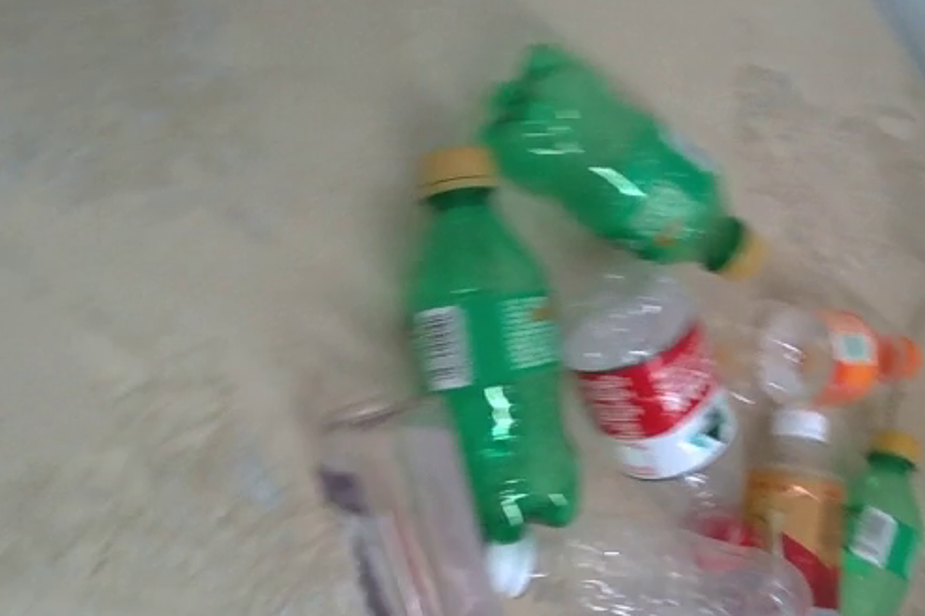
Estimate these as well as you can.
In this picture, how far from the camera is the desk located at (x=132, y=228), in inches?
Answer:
10.4 inches
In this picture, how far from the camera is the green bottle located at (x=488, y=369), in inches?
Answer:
11.1 inches
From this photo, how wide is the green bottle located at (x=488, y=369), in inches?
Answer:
2.3 inches
